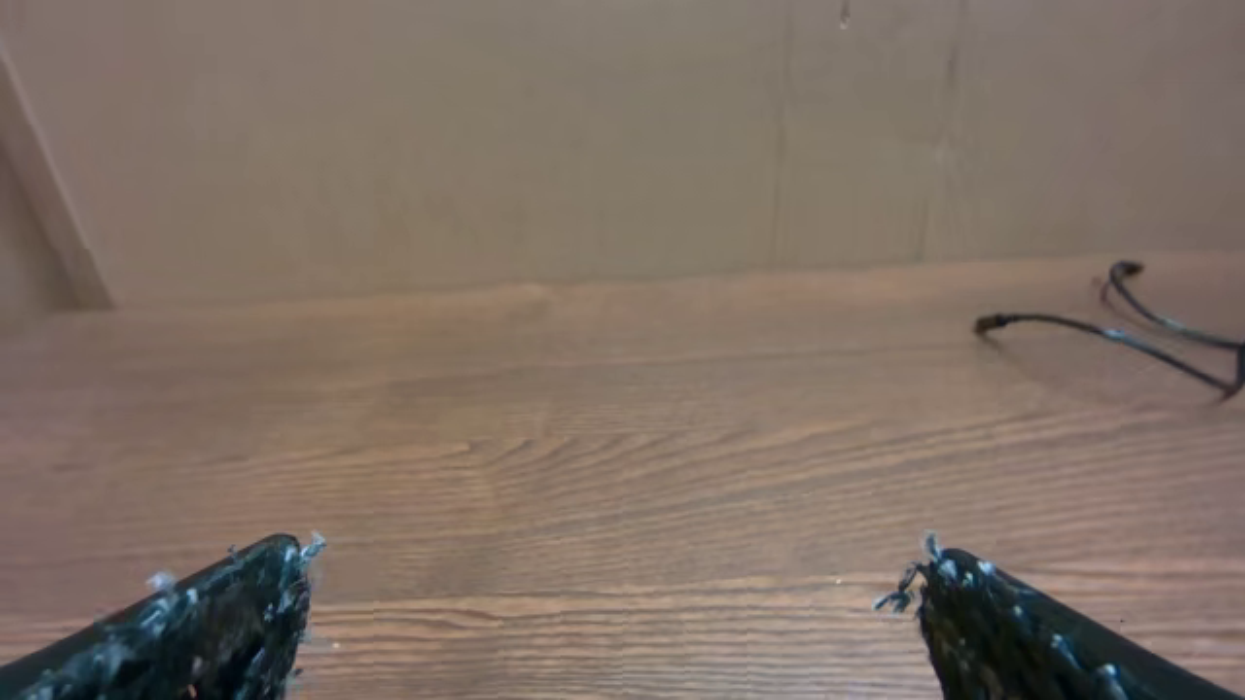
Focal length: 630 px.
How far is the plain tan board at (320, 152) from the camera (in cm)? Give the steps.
Physical size: about 66.7 cm
Edge pixels: (51, 152), (771, 152)
Apparent size = 771 - 51 = 720 px
Distance from the camera = focal length * physical size / apparent size = 630 * 66.7 / 720 = 58.4 cm
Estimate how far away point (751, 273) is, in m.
0.627
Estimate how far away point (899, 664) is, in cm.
26.1
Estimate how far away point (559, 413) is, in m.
0.435
